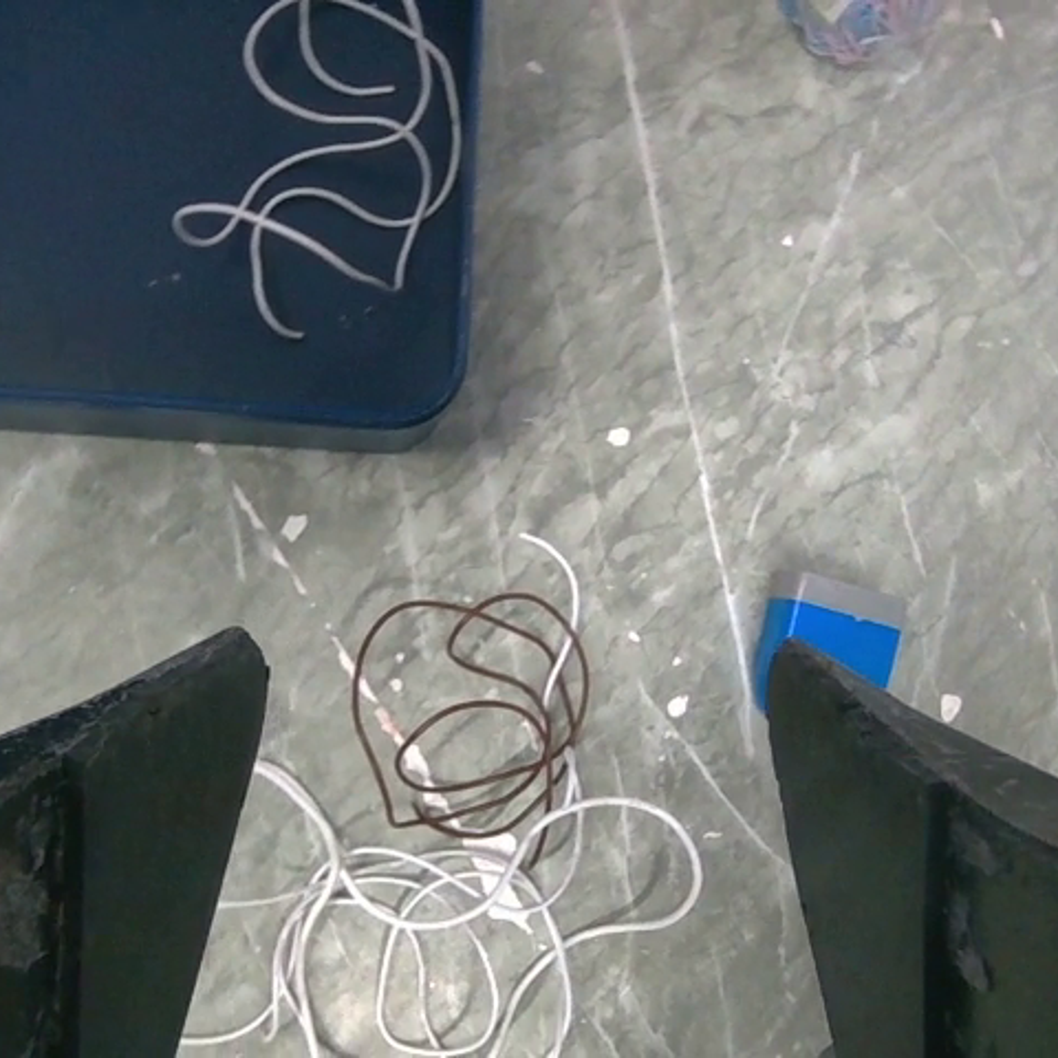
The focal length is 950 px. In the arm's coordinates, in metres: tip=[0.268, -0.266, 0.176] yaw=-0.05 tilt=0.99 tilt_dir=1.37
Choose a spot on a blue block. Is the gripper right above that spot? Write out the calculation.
Blue block: at (836, 616)
Spot straight below the gripper: (415, 629)
Offset right in the image ≈ 0.138 m
Offset up in the image ≈ 0.006 m
Image right, in the arm's axes = (cos(yaw), sin(yaw)) = (cos(-0.05), sin(-0.05)) = (0.999, -0.050)
Image up, in the arm's axes = (-sin(yaw), cos(yaw)) = (0.050, 0.999)
Move = offset right × image right + offset up × image up = 0.138 × (0.999, -0.050) + 0.006 × (0.050, 0.999) = (0.138, -0.001) m
Target = tip + move = (0.268, -0.266) + (0.138, -0.001) = (0.406, -0.267) m
Distance to move = √(0.138² + (-0.001)²) = 0.138 m
Lined up (within 0.02 m)? 0.138 ≥ 0.02, so no
